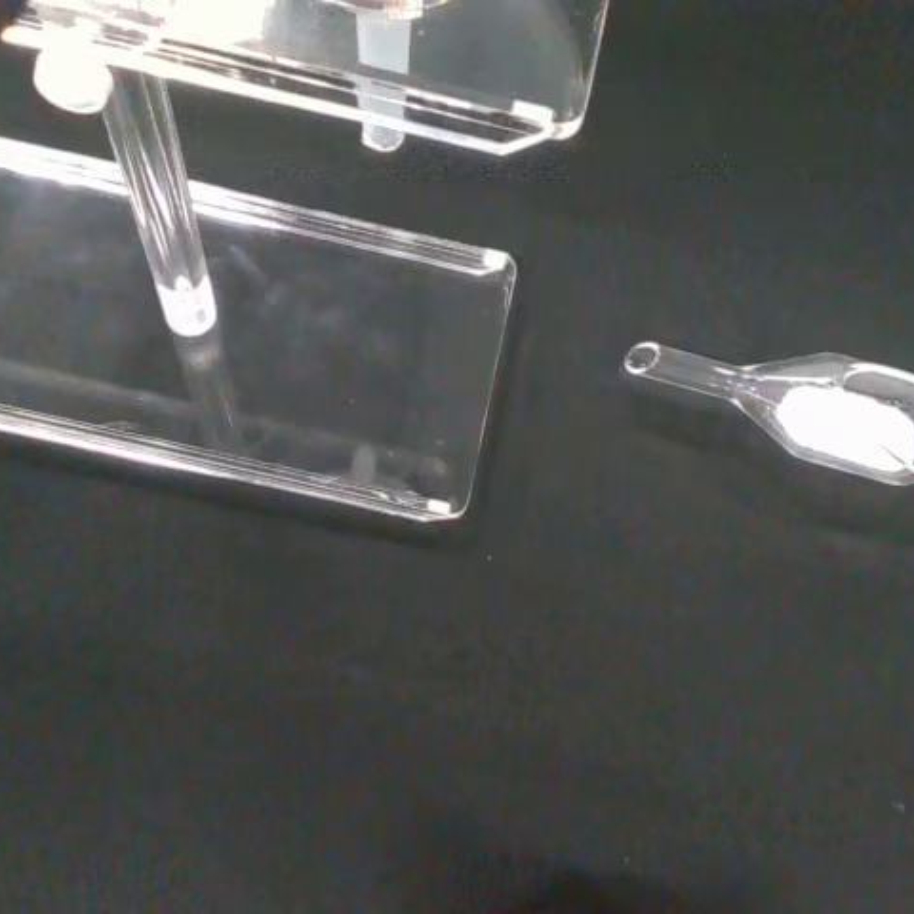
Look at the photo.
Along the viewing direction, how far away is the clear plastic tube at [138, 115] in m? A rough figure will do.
0.27
